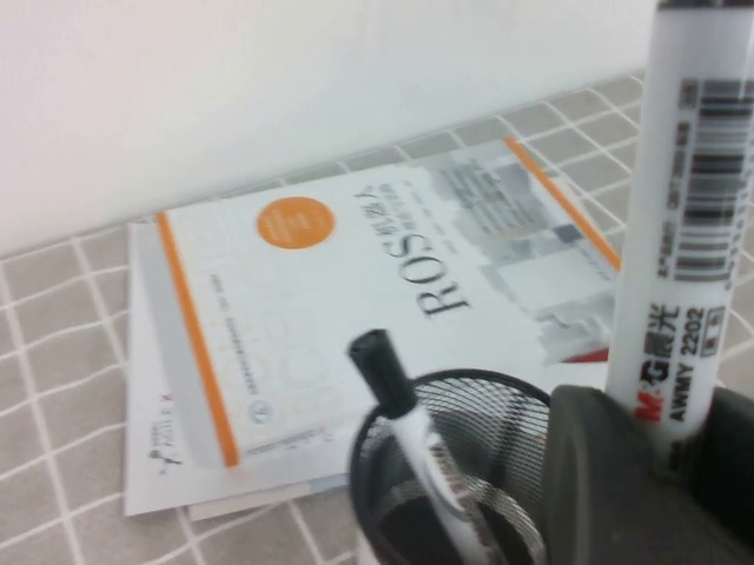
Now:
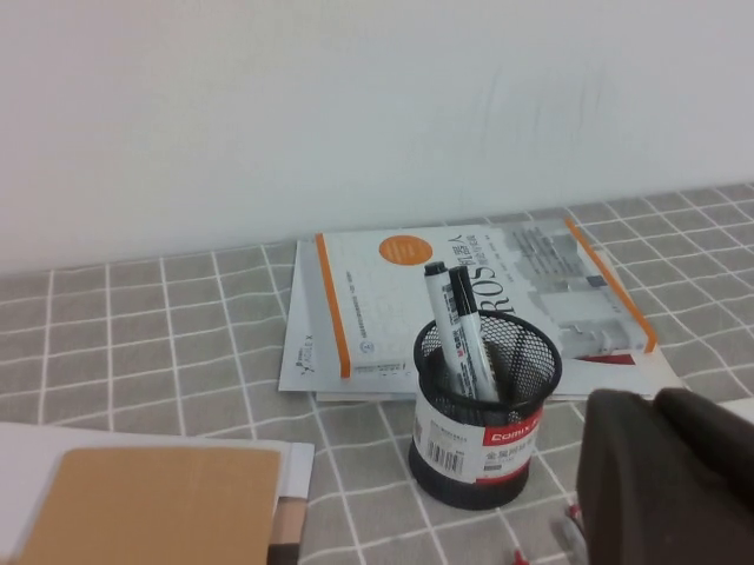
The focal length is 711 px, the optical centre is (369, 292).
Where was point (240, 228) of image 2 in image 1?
[33, 222]
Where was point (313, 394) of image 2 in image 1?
[185, 511]
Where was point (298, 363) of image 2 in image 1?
[153, 452]
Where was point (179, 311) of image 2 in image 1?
out of view
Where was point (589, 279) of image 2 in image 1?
[558, 232]
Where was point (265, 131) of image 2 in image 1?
[32, 68]
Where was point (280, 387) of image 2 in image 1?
[129, 509]
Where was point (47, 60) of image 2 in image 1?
out of view
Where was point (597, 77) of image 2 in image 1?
out of view
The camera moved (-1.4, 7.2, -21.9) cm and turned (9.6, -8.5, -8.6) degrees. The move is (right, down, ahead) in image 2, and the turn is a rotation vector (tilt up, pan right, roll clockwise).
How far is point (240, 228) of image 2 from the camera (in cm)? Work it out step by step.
Same point in image 1: (33, 222)
Lens distortion: small
With the camera's turn undone = (33, 222) rotated by (-9.6, 8.5, 8.6) degrees = (161, 303)
Parallax in x = 161 − 240 = -79 px
Pixels from centre = 161 − 369 = -208 px
Depth = (focal length × move right − pixels from centre × move ahead) / parallax = (711 × (-1.4) − (-208) × (-21.9)) / (-79) = (-995.4 − 4555.2) / (-79) = -5550.6 / (-79) = 70.3 cm
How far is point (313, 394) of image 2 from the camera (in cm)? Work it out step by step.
Same point in image 1: (185, 511)
Lens distortion: small
With the camera's turn undone = (185, 511) rotated by (-9.6, 8.5, 8.6) degrees = (245, 616)
Parallax in y = 616 − 394 = 222 px
Pixels from centre = 616 − 292 = 324 px
Depth = (focal length × move down − pixels from centre × move ahead) / parallax = (711 × 7.2 − 324 × (-21.9)) / 222 = (5119.2 − (-7095.6)) / 222 = 12214.8 / 222 = 55.0 cm
